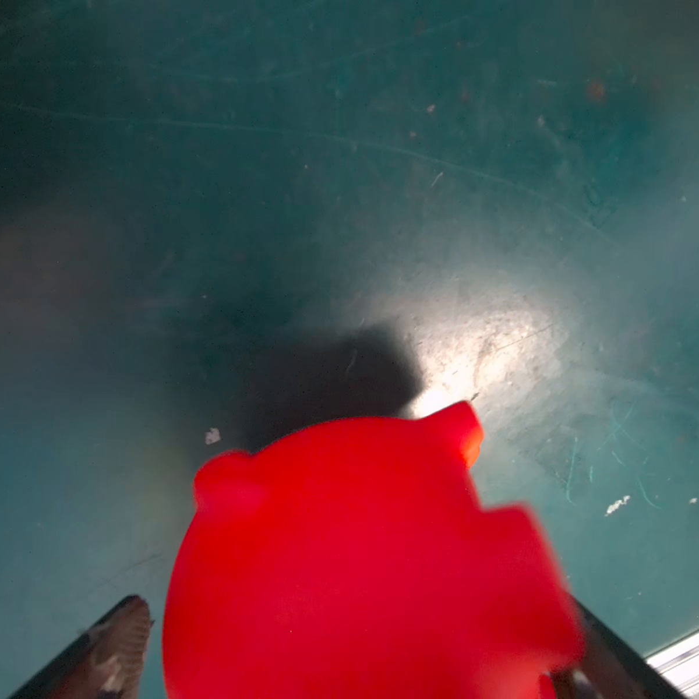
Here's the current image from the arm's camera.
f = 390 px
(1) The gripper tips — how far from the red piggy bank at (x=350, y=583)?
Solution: The red piggy bank at (x=350, y=583) is 0.013 m away.
